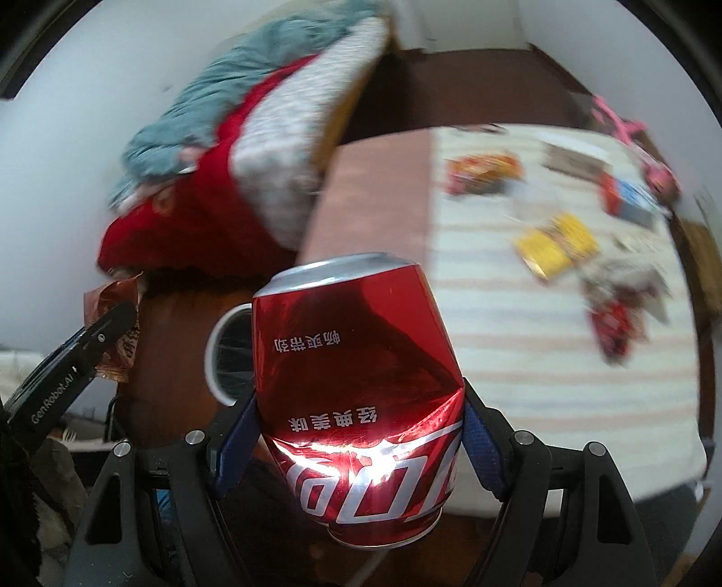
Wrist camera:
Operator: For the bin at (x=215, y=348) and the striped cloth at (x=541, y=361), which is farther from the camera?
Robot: bin
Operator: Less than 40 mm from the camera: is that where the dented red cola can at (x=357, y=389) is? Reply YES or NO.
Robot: NO
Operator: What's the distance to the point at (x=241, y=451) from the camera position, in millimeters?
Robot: 76
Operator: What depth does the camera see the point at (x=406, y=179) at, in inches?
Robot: 15.0
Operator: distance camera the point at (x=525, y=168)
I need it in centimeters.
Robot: 31.5
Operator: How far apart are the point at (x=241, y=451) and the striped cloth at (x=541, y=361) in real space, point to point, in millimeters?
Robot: 264
